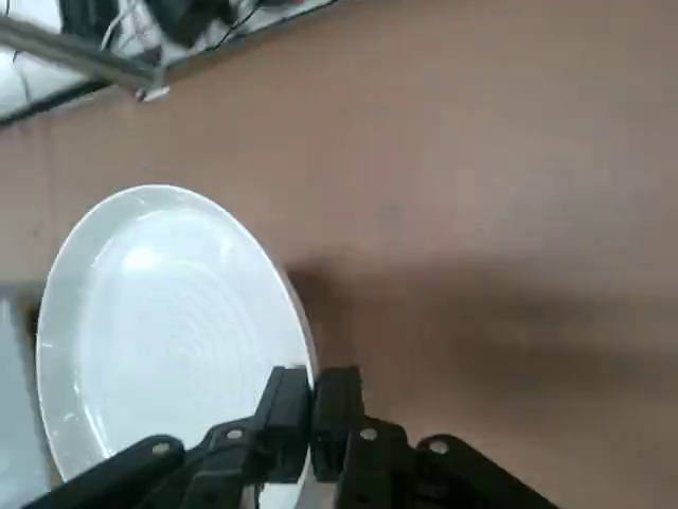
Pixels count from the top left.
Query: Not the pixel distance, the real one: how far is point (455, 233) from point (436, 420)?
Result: Looks like 0.250 meters.
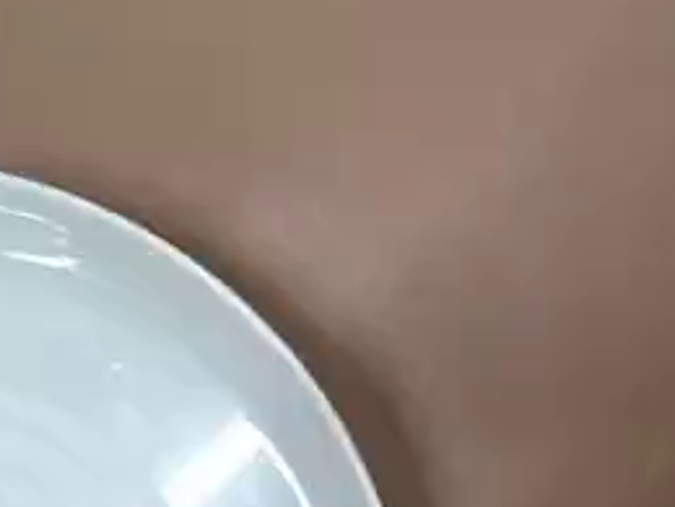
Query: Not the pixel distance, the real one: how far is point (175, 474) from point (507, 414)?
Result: Looks like 0.057 meters.
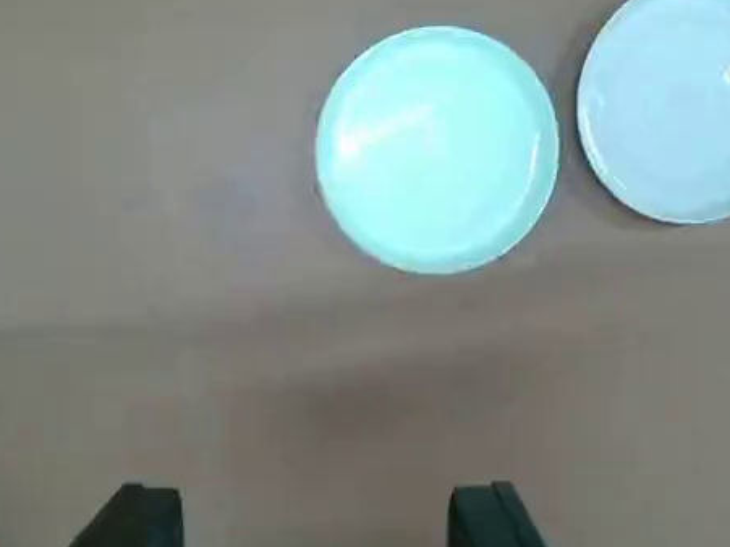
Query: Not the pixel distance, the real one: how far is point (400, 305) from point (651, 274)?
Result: Looks like 0.207 meters.
